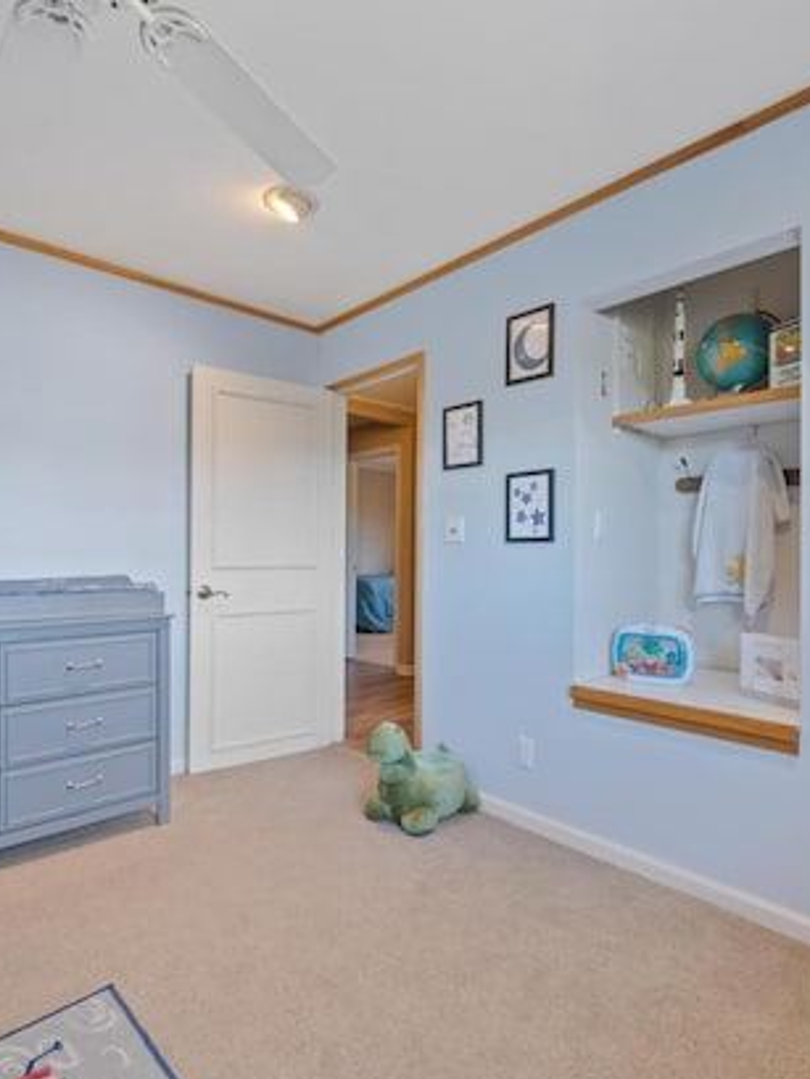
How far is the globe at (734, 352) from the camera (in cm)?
224.2
